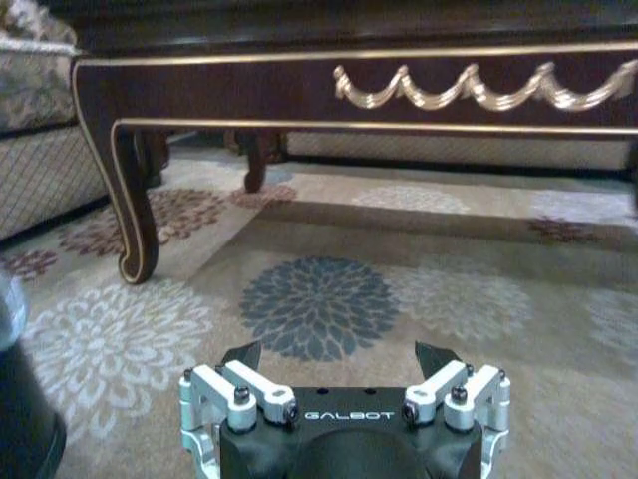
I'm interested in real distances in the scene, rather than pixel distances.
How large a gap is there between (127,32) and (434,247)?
866 mm

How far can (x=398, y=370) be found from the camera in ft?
1.909

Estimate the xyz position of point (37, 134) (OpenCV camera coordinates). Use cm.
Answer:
(-90.0, -26.2, 101.5)

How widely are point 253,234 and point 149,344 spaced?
0.485m

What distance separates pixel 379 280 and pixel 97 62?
740mm

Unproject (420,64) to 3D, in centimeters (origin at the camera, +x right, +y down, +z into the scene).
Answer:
(16.5, -22.9, 54.3)

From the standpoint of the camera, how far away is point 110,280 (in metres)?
0.854

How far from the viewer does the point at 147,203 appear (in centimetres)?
81.1

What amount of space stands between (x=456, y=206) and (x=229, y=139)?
1.441m

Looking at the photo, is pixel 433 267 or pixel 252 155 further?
pixel 252 155

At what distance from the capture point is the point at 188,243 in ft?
3.367

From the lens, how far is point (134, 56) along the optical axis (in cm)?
66.9

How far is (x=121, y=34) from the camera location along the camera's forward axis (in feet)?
2.156

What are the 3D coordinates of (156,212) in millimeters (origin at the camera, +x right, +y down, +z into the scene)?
(-651, -97, 1261)

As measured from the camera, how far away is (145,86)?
0.678m

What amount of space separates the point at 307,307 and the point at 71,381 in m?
0.456

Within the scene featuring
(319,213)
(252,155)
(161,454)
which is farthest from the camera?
(252,155)

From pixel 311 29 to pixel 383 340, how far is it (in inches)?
18.01

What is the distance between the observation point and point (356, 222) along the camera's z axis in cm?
115.2

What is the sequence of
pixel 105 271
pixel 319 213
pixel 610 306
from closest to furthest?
pixel 610 306
pixel 105 271
pixel 319 213

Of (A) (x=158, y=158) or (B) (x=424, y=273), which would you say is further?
(A) (x=158, y=158)

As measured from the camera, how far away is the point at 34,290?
818mm
